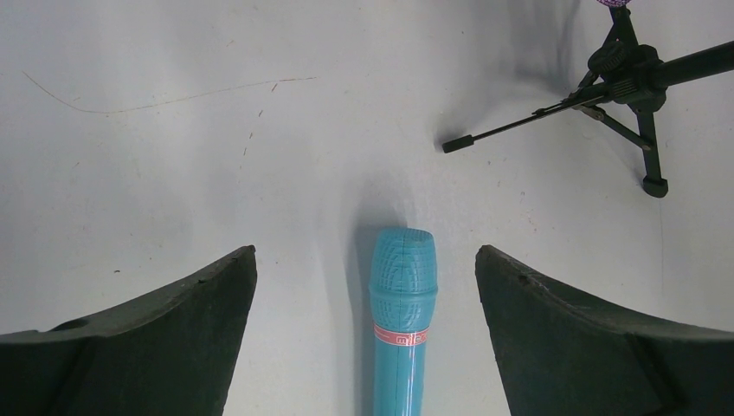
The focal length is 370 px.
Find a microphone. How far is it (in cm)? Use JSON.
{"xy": [403, 288], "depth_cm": 22.6}
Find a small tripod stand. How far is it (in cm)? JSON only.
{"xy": [638, 77], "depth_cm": 22.2}
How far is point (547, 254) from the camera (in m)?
0.297
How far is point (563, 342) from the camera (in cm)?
8.2
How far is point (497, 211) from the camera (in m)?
0.284
